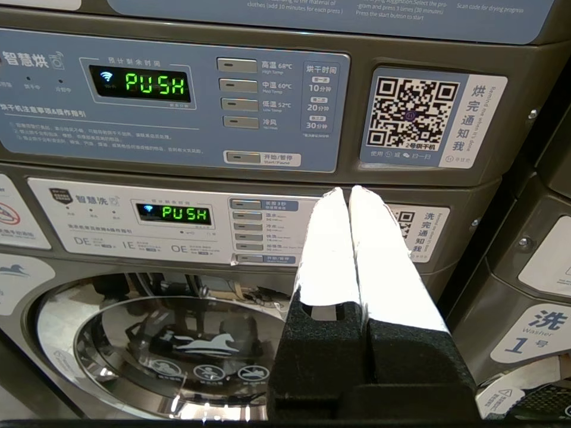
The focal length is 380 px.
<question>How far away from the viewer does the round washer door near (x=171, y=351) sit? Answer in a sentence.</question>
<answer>The round washer door near (x=171, y=351) appears at a camera distance of 640 millimeters.</answer>
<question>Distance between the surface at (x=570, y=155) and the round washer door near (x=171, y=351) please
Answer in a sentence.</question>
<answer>As the crow flies, the surface at (x=570, y=155) to the round washer door near (x=171, y=351) is 603 millimeters.</answer>
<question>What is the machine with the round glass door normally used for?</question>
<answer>Washing clothes</answer>
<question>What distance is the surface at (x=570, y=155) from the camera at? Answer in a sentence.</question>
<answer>Looking through the camera, the surface at (x=570, y=155) is about 322 millimeters away.</answer>
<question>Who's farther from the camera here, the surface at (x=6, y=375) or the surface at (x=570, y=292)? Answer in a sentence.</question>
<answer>Comparing the surface at (x=570, y=292) and the surface at (x=6, y=375), the more distant object is the surface at (x=6, y=375).</answer>
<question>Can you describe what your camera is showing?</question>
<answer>I see my black gripper with white-tipped fingers in front of a stacked washer and dryer, with green lit displays, rows of buttons, QR codes and a round glass door below.</answer>
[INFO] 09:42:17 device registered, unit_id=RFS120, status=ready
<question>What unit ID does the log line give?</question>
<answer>RFS120</answer>
